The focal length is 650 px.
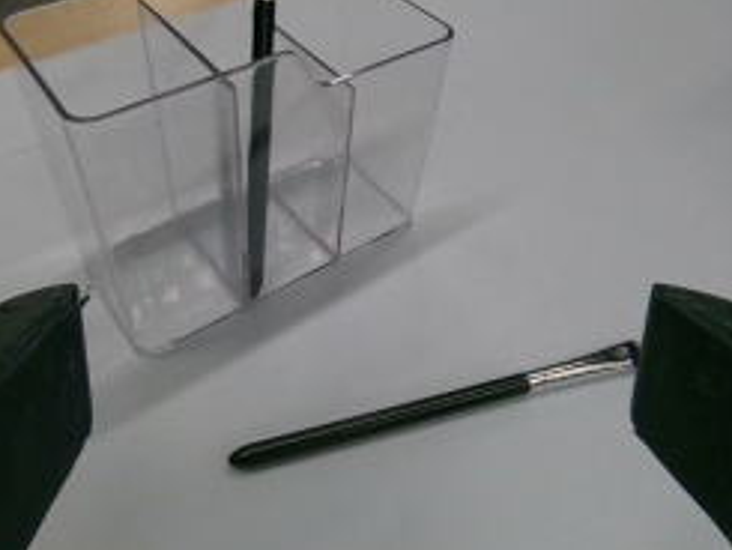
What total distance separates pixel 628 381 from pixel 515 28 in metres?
0.242

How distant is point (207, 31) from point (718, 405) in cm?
19.1

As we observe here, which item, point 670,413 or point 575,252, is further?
point 575,252

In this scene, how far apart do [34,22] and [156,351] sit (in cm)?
11.1

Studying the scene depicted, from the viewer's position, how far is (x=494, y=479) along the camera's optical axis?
207 millimetres

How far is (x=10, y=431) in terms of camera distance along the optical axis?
0.224 ft

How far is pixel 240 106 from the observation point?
0.172 meters

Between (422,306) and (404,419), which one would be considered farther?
(422,306)

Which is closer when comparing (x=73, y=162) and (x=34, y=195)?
(x=73, y=162)

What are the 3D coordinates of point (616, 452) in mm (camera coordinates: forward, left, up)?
(218, -80, -57)

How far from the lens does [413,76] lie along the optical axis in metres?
0.212

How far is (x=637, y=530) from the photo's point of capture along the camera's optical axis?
20.2cm

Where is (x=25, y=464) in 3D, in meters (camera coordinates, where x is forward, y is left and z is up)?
(0.072, 0.040, -0.022)

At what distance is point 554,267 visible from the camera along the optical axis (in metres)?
0.269

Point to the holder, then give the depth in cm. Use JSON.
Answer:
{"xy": [153, 174], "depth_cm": 16.9}

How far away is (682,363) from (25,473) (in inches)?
3.26

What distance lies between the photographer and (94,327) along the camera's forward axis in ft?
0.750

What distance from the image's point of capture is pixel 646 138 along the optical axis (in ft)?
1.089
